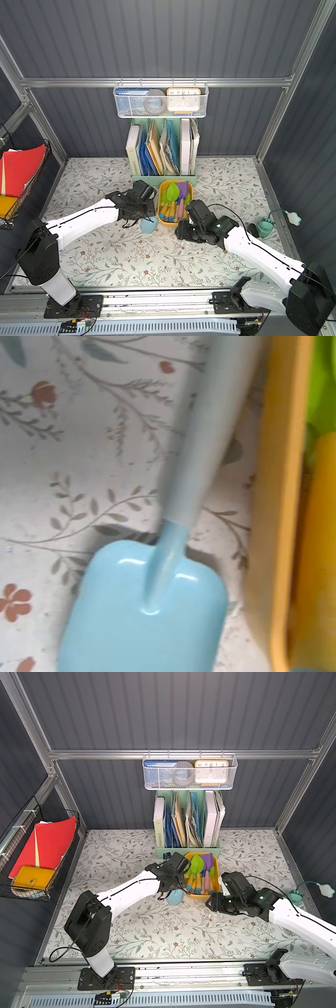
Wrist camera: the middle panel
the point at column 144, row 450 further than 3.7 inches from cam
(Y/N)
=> Y
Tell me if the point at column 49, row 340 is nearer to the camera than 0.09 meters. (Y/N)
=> N
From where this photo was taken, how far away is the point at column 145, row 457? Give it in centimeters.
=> About 20.0 centimeters
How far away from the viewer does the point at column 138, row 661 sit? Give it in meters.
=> About 0.197 meters
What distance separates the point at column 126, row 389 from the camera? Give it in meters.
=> About 0.197 meters
